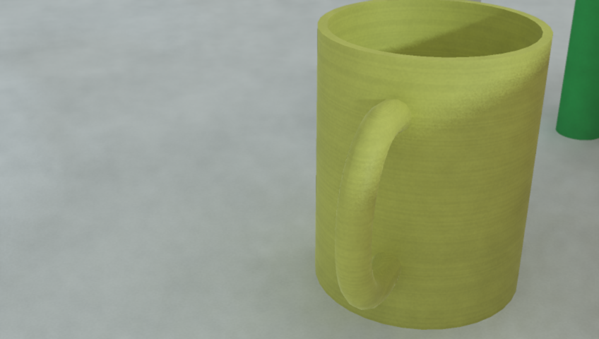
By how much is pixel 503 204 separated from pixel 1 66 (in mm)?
364

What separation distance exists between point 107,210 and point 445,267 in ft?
0.490

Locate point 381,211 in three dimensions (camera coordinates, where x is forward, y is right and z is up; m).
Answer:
(0.239, 0.025, -0.013)

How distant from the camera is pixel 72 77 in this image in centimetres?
47.5

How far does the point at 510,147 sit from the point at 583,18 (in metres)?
0.166

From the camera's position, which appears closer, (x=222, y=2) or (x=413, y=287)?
(x=413, y=287)

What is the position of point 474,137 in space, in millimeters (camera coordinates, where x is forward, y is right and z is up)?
(224, 50, 9)

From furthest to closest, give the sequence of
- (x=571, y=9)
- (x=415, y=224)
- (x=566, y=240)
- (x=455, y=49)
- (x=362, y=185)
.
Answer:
(x=571, y=9) > (x=566, y=240) > (x=455, y=49) > (x=415, y=224) > (x=362, y=185)

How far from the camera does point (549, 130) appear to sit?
0.401 meters

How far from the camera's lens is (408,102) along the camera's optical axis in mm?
221

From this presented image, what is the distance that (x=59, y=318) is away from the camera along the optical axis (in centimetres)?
25.8

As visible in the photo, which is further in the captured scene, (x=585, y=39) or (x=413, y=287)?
(x=585, y=39)

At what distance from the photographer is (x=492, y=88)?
0.219 meters

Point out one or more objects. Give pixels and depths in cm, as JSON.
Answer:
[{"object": "mug", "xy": [432, 160], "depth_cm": 22.7}]

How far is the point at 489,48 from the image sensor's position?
273 millimetres

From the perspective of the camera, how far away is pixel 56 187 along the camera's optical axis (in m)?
0.343

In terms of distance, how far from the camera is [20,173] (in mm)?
356

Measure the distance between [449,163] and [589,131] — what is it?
0.622 ft
